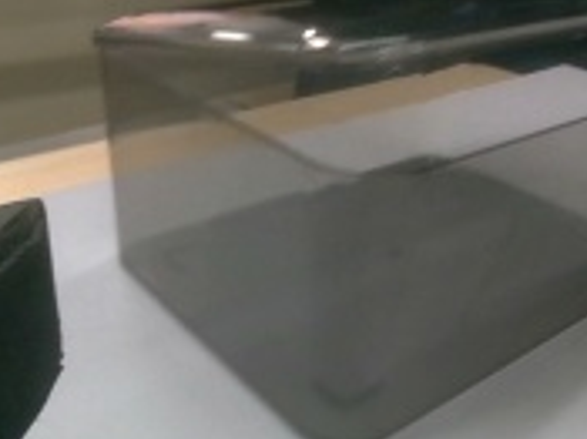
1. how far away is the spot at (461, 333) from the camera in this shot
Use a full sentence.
The depth at the spot at (461, 333) is 24.4 cm.
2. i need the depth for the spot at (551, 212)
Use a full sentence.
The spot at (551, 212) is at a depth of 24.9 cm.
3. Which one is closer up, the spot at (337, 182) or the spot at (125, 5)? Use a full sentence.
Of the spot at (125, 5) and the spot at (337, 182), the one nearer the lens is the spot at (337, 182).
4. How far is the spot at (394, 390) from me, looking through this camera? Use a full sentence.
The range from the camera to the spot at (394, 390) is 23.3 cm.
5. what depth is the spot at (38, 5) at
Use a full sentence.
The estimated depth of the spot at (38, 5) from the camera is 145.1 cm.
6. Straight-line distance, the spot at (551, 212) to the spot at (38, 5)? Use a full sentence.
The real-world distance between the spot at (551, 212) and the spot at (38, 5) is approximately 141.1 cm.
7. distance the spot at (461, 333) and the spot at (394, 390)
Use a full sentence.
The spot at (461, 333) and the spot at (394, 390) sit about 3.1 cm from each other.
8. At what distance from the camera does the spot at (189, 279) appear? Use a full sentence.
In this image, the depth of the spot at (189, 279) is roughly 27.6 cm.
